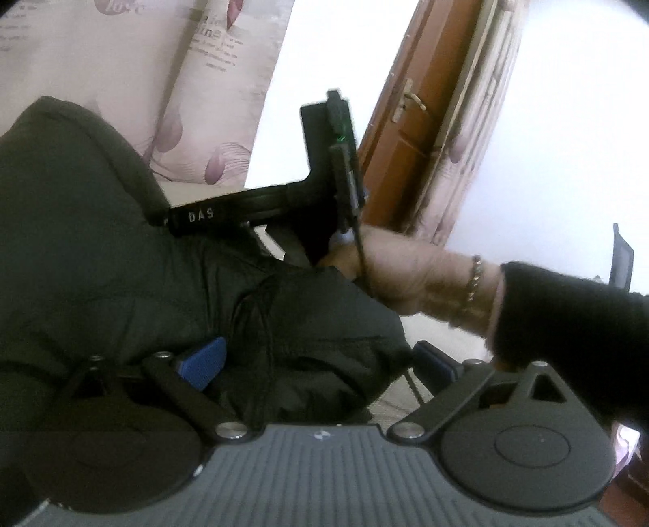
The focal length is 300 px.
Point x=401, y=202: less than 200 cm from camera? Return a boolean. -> True
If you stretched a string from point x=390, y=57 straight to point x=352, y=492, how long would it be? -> 96.2 cm.
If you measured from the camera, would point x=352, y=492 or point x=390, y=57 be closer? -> Point x=352, y=492.
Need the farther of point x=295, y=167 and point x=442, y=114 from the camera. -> Point x=442, y=114.
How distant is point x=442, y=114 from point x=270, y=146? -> 84.7 cm.
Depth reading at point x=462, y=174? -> 120.6 cm.
